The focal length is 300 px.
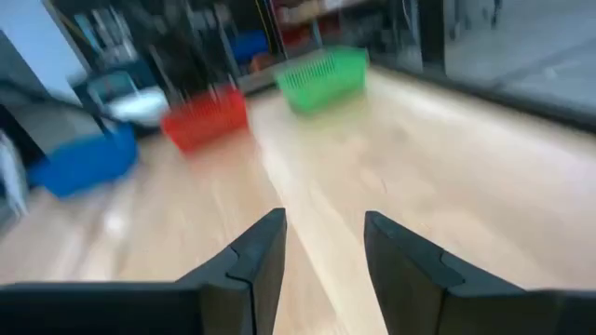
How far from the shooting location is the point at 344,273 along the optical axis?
0.249 metres

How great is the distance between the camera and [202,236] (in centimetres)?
33.9

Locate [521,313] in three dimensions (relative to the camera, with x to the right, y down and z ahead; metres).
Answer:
(0.031, 0.020, 0.041)

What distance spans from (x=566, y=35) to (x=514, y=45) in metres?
0.361

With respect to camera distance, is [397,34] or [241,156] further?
[397,34]

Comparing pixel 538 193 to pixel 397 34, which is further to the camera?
pixel 397 34

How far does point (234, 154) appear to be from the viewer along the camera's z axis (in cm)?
49.4

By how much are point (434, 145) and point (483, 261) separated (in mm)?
171

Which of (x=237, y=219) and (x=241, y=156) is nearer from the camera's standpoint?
(x=237, y=219)

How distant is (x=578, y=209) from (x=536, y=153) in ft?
0.277

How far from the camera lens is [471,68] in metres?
2.576

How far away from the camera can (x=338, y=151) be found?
1.358 feet

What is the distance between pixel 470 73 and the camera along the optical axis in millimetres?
2495

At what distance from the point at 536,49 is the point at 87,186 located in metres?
3.249

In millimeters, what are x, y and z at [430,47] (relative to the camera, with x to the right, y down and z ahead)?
(830, -761, 1889)

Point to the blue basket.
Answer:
(84,163)

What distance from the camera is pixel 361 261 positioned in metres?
0.253

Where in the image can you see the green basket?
(320, 75)

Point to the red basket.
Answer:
[207, 118]

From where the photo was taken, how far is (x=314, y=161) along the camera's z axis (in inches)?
16.04
